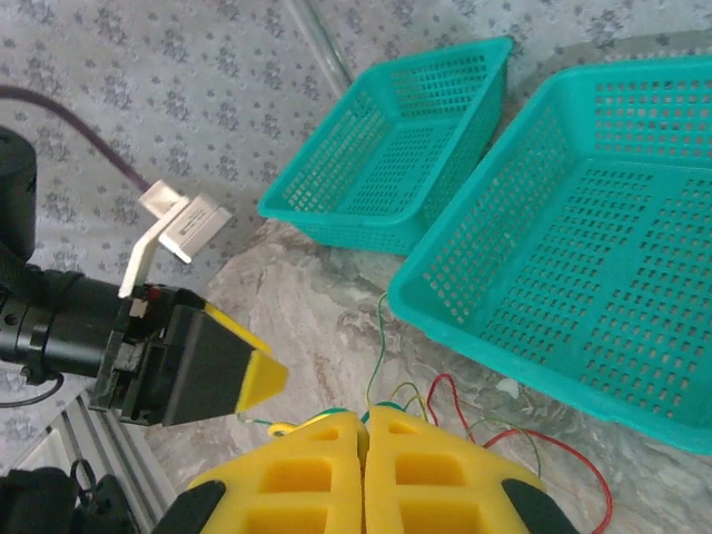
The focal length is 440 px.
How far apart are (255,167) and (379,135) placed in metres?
0.239

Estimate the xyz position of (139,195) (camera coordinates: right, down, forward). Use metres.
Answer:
(-0.345, -0.115, 0.684)

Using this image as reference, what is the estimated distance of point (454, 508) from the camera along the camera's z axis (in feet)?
0.193

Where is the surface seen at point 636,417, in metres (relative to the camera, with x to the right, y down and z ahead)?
(0.156, 0.084, 0.240)

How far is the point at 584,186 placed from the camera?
49.2 centimetres

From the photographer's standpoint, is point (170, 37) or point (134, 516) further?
point (170, 37)

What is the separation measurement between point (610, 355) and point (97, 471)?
2.068ft

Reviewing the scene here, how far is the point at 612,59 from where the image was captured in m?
0.523

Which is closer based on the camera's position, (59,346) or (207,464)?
(59,346)

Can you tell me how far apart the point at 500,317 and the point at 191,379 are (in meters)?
0.315

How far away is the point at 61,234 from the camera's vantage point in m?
0.628

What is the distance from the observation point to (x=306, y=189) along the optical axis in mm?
649

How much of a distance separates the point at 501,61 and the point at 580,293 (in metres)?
0.318

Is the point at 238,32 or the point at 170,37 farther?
the point at 238,32

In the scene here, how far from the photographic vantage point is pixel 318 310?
0.571 metres

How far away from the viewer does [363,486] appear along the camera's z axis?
6.2cm

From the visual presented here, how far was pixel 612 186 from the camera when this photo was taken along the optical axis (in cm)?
47.4
